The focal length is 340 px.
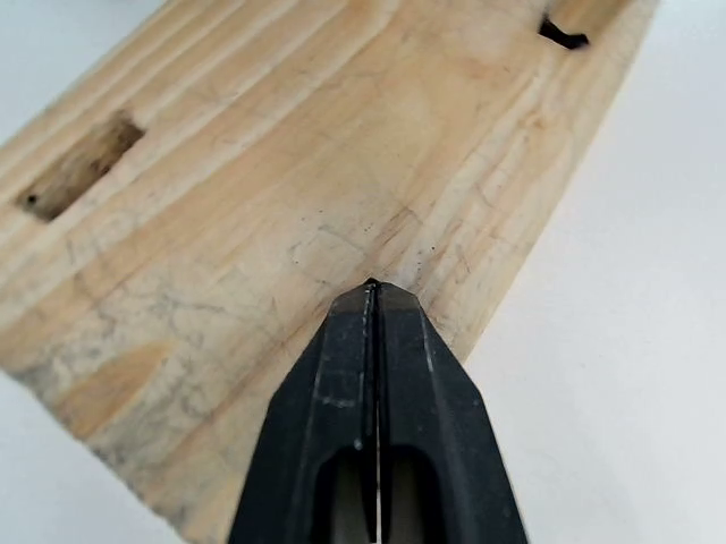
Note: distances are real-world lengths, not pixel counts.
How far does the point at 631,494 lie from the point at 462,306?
0.235ft

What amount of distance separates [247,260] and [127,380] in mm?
43

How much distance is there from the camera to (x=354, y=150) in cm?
11.3

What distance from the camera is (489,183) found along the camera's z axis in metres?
0.110

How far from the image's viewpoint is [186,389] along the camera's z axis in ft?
0.290

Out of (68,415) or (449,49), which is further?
(449,49)

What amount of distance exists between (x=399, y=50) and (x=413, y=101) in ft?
0.067

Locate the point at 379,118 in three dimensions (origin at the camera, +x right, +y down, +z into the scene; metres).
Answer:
(0.003, -0.055, 0.116)

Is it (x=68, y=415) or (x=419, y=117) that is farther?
(x=419, y=117)

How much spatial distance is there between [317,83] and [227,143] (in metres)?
0.037

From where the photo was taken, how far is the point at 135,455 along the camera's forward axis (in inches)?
3.20

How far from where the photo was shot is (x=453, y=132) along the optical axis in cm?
11.3

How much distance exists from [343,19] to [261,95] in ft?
0.133

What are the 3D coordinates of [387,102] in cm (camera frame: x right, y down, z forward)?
(0.6, -6.1, 11.7)

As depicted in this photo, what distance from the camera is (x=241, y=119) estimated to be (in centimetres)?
11.5

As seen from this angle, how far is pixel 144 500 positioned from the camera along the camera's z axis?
78 mm

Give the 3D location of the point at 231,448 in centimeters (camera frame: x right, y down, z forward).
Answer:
(-3.4, 4.0, 8.4)

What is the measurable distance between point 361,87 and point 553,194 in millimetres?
73

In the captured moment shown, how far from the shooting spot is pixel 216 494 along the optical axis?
0.079 metres

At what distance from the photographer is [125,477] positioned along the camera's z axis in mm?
79
